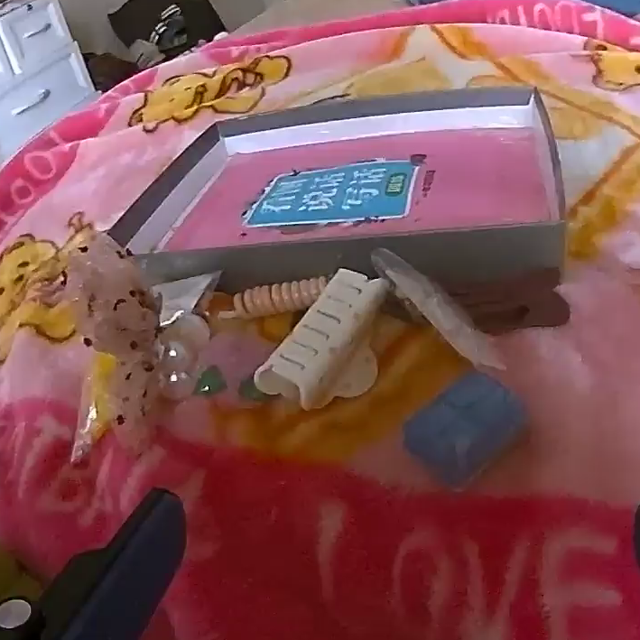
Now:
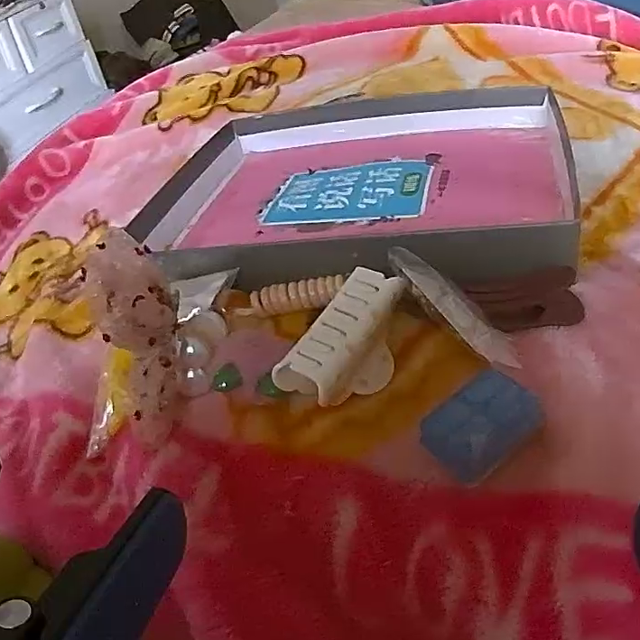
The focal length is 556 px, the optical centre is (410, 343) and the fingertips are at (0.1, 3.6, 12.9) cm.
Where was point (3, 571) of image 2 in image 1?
out of view
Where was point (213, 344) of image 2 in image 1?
[196, 347]
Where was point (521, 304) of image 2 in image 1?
[506, 306]
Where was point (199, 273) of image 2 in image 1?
[182, 276]
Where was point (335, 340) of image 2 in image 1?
[318, 343]
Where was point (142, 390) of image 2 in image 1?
[124, 394]
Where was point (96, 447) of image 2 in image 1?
[79, 452]
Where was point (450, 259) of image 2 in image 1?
[435, 261]
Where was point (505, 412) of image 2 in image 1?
[490, 415]
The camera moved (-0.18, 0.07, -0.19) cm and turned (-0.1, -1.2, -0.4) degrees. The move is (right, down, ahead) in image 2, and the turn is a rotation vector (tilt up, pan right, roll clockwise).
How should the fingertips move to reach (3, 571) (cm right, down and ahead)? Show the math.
Same point in image 1: out of view, so can't triangulate
Depth by eye ≈ 18.9 cm
Right of the camera ≈ -18.8 cm
Down from the camera ≈ 10.5 cm
From the fingertips = (right, down, depth) - fingertips = (-18.8, 10.5, 18.9) - (0.1, 3.6, 12.9) = (-18.9, 6.9, 6.0) cm
Between the fingers? no
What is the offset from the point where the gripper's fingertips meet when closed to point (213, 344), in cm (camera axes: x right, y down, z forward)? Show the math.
Same point in image 1: (196, 347)
Lens distortion: small
Without the rotation = (196, 347) rotated by (0.1, 1.2, 0.4) degrees = (209, 345)
Parallax in x = 209 - 213 = -4 px, too small to triangulate
Depth by eye ≈ 27.0 cm
Right of the camera ≈ -10.0 cm
Down from the camera ≈ 0.0 cm
From the fingertips = (right, down, depth) - fingertips = (-10.0, 0.0, 27.0) - (0.1, 3.6, 12.9) = (-10.1, -3.6, 14.1) cm
Between the fingers? no
